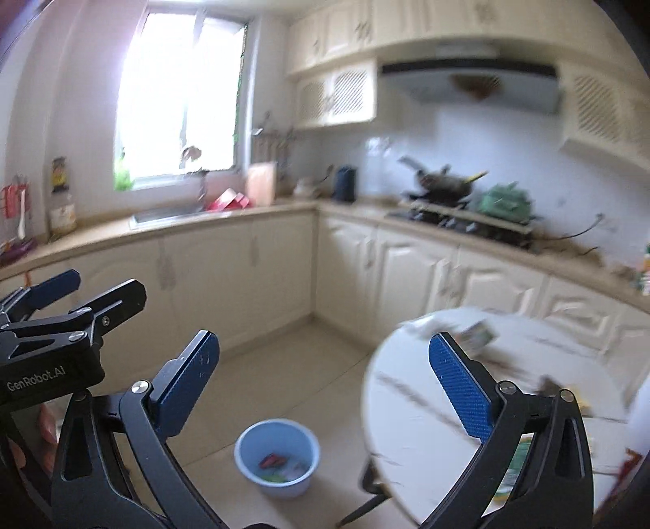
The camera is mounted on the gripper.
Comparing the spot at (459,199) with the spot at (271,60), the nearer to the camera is the spot at (459,199).
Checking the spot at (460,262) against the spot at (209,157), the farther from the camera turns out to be the spot at (209,157).
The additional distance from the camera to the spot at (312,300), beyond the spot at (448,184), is 592 mm.
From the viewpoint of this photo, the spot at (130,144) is 1142 mm away.
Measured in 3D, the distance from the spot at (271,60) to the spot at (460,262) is 1924 mm.
